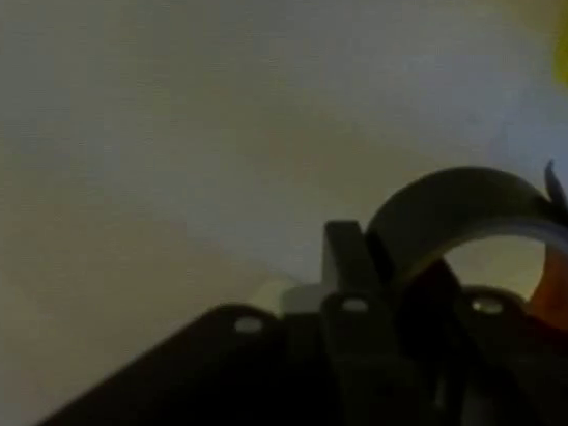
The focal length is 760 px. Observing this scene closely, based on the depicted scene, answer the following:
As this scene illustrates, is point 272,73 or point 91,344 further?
point 91,344

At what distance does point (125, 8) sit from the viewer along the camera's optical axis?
0.36m

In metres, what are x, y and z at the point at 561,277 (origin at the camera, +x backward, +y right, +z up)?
(-0.158, 0.055, -0.013)

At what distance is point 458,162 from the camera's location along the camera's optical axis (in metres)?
0.33

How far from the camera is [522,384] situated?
102mm

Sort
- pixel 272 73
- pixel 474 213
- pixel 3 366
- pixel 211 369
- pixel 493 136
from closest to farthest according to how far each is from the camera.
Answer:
pixel 211 369 < pixel 474 213 < pixel 493 136 < pixel 272 73 < pixel 3 366

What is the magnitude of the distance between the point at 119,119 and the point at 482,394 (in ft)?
1.07

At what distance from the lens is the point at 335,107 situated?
1.119ft

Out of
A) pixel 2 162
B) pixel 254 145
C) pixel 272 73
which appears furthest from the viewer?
pixel 2 162

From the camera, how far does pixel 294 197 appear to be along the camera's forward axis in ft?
1.26

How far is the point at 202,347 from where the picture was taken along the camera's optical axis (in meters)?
0.12

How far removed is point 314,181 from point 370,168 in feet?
0.11

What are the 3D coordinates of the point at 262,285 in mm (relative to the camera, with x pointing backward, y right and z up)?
(-432, -12, -41)

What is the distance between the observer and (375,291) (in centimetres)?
13.7

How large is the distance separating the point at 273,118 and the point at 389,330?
247 mm

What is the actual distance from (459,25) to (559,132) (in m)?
0.06

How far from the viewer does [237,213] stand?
0.41 m

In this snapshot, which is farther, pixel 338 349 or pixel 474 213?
pixel 474 213

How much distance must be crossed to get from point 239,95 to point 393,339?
256 mm

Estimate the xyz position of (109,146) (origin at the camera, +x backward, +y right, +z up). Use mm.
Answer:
(-427, -100, 38)

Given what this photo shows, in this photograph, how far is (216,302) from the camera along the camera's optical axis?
1.526ft

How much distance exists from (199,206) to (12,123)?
0.440 ft

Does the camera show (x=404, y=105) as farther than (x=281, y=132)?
No
